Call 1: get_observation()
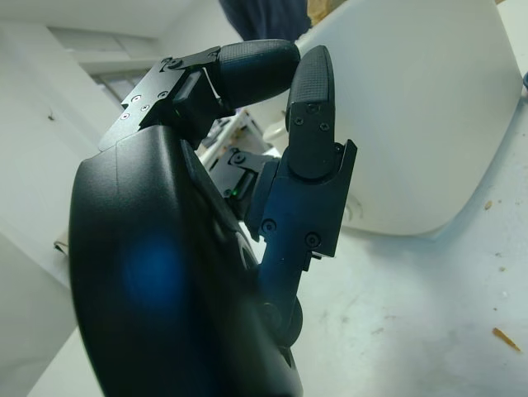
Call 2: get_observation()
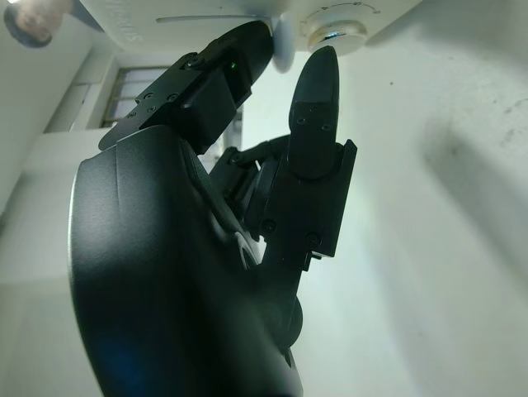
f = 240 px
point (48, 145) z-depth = 178.1 centimetres
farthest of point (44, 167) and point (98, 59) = Point (98, 59)
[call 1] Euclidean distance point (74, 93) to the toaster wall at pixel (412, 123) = 214.8 centimetres
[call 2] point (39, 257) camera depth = 137.8 centimetres
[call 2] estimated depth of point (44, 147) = 177.2 centimetres
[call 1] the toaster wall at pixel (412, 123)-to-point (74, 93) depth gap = 154.7 centimetres
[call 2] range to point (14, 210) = 150.8 centimetres
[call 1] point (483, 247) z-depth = 13.5 centimetres
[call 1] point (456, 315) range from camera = 12.1 centimetres
